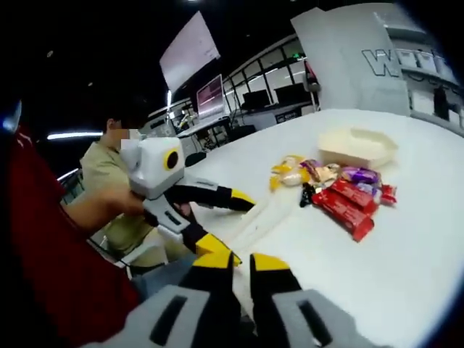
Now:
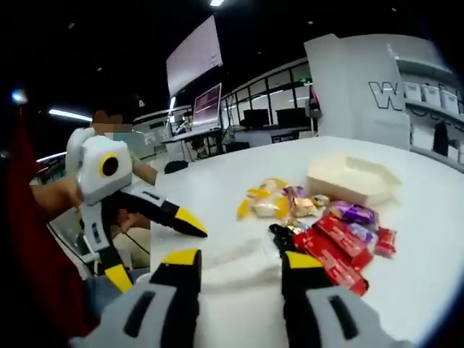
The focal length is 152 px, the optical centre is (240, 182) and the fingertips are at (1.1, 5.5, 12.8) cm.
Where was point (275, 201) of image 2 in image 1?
[298, 173]
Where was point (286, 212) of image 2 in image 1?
[309, 180]
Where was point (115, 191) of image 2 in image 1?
[173, 184]
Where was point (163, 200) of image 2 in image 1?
[217, 186]
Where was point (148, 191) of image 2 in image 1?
[200, 181]
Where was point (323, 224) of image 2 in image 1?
[336, 186]
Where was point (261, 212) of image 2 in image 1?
[289, 183]
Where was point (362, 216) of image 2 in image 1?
[367, 177]
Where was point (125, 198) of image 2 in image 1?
[182, 189]
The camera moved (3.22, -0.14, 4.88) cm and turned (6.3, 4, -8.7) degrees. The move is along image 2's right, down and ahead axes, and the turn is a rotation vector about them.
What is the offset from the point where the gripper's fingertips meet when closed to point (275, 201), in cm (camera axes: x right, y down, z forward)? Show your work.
Same point in image 1: (298, 173)
Lens distortion: too large to triangulate
Depth by eye ≈ 21.3 cm
Right of the camera ≈ 5.1 cm
Down from the camera ≈ 2.7 cm
Offset = (right, down, depth) − fingertips = (5.1, 2.7, 21.3) − (1.1, 5.5, 12.8) = (4.0, -2.8, 8.5) cm
Between the fingers? no
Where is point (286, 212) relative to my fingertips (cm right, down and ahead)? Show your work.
Same point in image 1: (309, 180)
Lens distortion: small
With the camera's turn undone = (309, 180) rotated by (-6.3, -4, 8.7) degrees = (295, 206)
Shift in x = 295 − 286 = 9 px, too small to triangulate
Depth by eye ≈ 19.5 cm
Right of the camera ≈ 6.3 cm
Down from the camera ≈ 4.0 cm
Offset = (right, down, depth) − fingertips = (6.3, 4.0, 19.5) − (1.1, 5.5, 12.8) = (5.2, -1.5, 6.7) cm
Between the fingers? no
